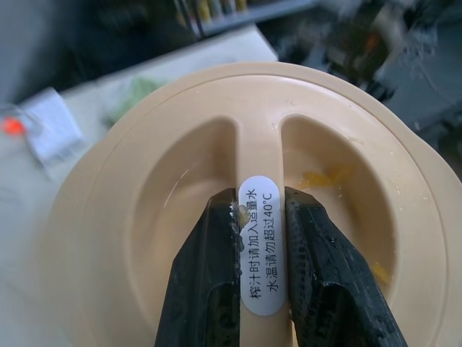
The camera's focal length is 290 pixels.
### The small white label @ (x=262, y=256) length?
Approximately 1.7 inches.

